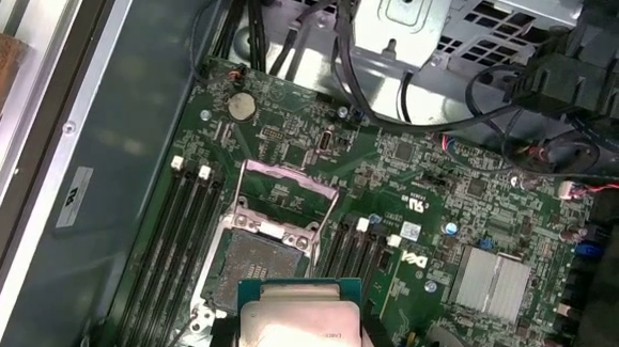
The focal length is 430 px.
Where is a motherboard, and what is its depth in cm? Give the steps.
Location: (280, 184)
Edge pixels: (149, 203), (563, 346)
Size in pixels = √((563 − 149)² + (346 − 203)²) = 438 px
True size ≈ 31.0 cm
Depth = focal length × true size ÷ size in pixels = 430 × 31.0 ÷ 438 = 30.4 cm
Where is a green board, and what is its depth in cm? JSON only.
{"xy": [399, 180], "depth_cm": 30.9}
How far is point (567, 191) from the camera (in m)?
0.302
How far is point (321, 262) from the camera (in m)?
0.303
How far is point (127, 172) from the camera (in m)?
0.252
